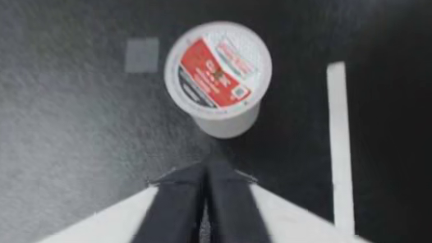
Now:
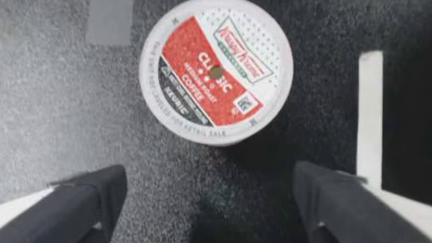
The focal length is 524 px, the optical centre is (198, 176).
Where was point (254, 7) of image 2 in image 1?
[242, 27]
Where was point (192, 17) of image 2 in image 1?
[200, 38]
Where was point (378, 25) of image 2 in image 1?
[339, 44]
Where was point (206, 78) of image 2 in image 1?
[212, 77]
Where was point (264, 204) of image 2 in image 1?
[262, 178]
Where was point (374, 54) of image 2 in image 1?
[338, 64]
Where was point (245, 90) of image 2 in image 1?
[239, 83]
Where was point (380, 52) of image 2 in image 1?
[343, 62]
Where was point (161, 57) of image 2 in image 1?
[180, 66]
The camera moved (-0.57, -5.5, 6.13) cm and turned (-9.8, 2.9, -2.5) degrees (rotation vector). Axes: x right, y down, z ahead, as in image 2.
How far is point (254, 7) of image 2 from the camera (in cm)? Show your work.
Same point in image 1: (242, 27)
Lens distortion: small
Corrected for the turn = (242, 27) rotated by (9.8, -2.9, 2.5) degrees = (226, -73)
Shift in y = -73 - 7 = -80 px
Pixels from centre = -73 - 176 = -249 px
Depth = (focal length * move down - pixels from centre * move ahead) / shift = (524 * (-5.5) - (-249) * 6.13) / (-80) = (-2882 - (-1526.37)) / (-80) = -1355.63 / (-80) = 16.9 cm
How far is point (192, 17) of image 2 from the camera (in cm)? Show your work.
Same point in image 1: (200, 38)
Lens distortion: small
Corrected for the turn = (200, 38) rotated by (9.8, -2.9, 2.5) degrees = (181, -64)
Shift in y = -64 - 17 = -81 px
Pixels from centre = -64 - 176 = -240 px
Depth = (focal length * move down - pixels from centre * move ahead) / shift = (524 * (-5.5) - (-240) * 6.13) / (-81) = (-2882 - (-1471.2)) / (-81) = -1410.8 / (-81) = 17.4 cm
